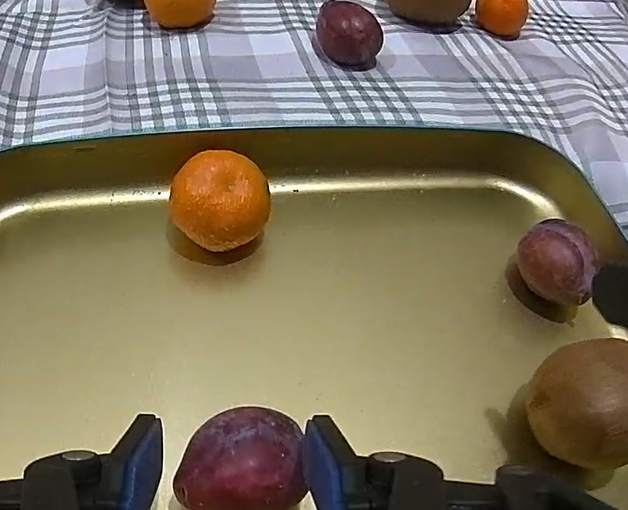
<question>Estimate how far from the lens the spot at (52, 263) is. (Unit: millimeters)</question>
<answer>Roughly 244 millimeters.</answer>
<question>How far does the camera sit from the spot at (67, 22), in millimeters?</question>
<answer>Roughly 344 millimeters.</answer>
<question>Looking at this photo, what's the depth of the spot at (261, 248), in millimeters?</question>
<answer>Roughly 267 millimeters.</answer>
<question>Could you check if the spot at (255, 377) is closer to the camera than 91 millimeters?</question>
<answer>No.</answer>
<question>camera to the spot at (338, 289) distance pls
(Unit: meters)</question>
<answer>Roughly 0.259 meters.</answer>
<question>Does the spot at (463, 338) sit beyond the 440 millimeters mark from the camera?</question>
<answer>No.</answer>
